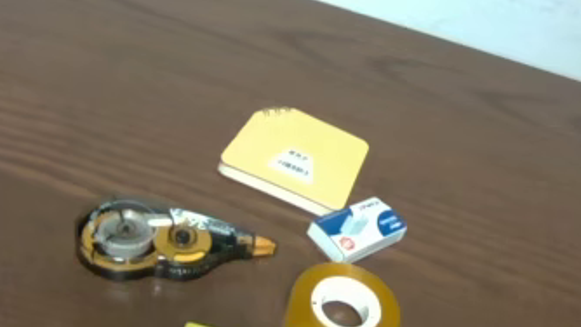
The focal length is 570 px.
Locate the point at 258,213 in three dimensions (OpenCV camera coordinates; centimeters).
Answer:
(-1.8, 3.0, 33.6)

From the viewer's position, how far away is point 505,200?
40.1 cm

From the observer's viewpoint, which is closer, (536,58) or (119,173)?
(119,173)

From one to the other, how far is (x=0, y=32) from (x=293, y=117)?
0.212 metres

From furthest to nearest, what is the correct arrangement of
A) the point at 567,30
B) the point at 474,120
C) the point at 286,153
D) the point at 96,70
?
the point at 567,30 > the point at 474,120 > the point at 96,70 > the point at 286,153

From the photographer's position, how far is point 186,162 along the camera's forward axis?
358 millimetres

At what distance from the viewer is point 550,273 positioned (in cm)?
34.8

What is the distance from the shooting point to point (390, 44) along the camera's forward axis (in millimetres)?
563

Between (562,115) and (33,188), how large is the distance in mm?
462

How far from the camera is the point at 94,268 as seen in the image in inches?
10.92

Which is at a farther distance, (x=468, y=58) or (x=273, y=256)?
(x=468, y=58)

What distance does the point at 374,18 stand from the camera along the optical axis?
0.604 meters

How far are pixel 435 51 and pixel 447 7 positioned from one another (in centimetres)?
5.1

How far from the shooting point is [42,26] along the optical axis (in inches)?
17.37

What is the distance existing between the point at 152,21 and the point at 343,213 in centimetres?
25.6

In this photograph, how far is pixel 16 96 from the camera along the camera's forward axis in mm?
373

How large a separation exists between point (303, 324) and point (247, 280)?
45 millimetres

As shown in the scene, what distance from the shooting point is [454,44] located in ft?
1.979

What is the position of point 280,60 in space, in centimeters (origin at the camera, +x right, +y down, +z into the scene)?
(-0.6, -8.5, 48.5)

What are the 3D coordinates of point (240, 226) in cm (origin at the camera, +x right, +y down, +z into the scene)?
(-2.7, 3.6, 32.4)

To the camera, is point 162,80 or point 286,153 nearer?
point 286,153

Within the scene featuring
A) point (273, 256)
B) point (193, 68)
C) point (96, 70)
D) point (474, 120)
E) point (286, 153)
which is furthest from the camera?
point (474, 120)

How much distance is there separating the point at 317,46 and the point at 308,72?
2.01 inches
